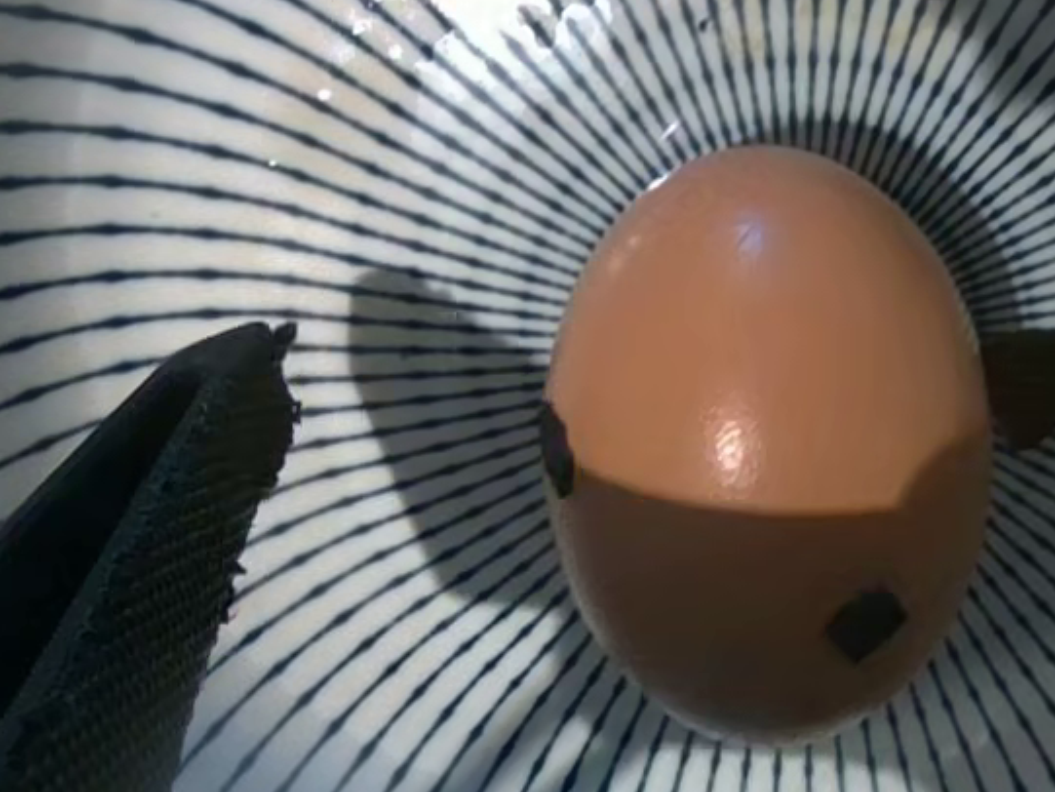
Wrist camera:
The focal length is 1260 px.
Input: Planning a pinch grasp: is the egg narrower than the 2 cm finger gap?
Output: No.
